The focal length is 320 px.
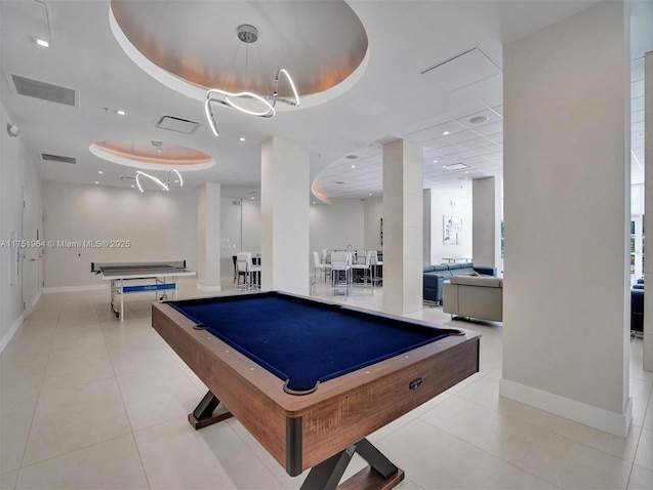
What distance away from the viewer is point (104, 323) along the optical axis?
5.40 metres

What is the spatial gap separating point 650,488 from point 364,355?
1.81 meters

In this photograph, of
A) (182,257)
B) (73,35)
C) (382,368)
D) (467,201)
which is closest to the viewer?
(382,368)

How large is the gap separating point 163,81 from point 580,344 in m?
4.58

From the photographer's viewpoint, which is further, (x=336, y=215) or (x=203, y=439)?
(x=336, y=215)

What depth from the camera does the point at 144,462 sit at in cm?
196

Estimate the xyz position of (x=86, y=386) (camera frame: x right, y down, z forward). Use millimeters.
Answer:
(-2262, 1340, 2999)

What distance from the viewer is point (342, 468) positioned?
149 centimetres

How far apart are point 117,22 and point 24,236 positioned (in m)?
4.48

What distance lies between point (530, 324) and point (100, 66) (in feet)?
15.1

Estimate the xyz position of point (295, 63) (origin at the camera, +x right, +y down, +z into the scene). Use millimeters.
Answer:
(-354, -2106, 3673)

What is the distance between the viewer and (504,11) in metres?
2.42

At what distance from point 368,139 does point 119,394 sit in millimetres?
4713

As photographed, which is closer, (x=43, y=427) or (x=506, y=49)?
(x=43, y=427)

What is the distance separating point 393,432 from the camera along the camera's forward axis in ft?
7.45

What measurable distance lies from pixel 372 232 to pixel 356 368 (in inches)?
499

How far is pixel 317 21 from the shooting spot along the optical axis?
295cm

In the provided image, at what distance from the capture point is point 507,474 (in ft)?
5.99

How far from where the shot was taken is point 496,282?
192 inches

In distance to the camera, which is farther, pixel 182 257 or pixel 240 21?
pixel 182 257

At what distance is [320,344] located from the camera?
1.64m

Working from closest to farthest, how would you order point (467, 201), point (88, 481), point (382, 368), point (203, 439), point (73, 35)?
point (382, 368) < point (88, 481) < point (203, 439) < point (73, 35) < point (467, 201)

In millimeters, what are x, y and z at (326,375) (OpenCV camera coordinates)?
(1, 497, 1206)
